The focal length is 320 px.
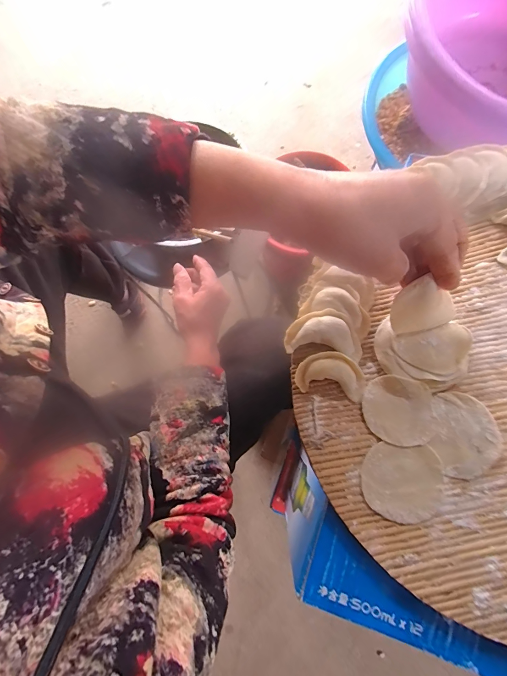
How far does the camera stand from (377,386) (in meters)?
0.261

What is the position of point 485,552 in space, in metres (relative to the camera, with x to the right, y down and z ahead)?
(0.172, 0.159, 0.235)

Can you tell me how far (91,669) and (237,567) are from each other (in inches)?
34.11

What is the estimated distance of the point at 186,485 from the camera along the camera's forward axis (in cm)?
33.2

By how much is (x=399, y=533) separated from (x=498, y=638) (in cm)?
9.0

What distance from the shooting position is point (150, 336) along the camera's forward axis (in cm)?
98.8

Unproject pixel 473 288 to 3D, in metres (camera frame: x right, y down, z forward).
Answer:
(0.191, -0.043, 0.276)

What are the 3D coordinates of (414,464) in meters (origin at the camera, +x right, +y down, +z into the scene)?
(0.126, 0.099, 0.248)

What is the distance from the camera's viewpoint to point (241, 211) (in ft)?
0.670

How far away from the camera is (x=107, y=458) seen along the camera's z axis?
23.4cm

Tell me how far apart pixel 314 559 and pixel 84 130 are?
13.25 inches

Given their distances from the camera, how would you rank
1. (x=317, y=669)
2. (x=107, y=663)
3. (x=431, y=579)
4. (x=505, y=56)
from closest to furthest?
(x=107, y=663)
(x=431, y=579)
(x=505, y=56)
(x=317, y=669)

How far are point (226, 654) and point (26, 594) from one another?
0.968 metres

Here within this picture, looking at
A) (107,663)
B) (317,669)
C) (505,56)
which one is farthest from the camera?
(317,669)

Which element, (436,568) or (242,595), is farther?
(242,595)

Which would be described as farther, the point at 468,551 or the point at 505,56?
the point at 505,56

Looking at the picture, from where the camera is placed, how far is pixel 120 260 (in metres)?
0.590

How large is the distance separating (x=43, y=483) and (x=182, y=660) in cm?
13.5

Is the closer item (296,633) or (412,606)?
(412,606)

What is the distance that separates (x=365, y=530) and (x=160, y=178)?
0.285m

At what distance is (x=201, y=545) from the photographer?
0.926 feet

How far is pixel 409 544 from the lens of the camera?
239mm

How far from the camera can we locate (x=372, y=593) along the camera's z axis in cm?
24.4
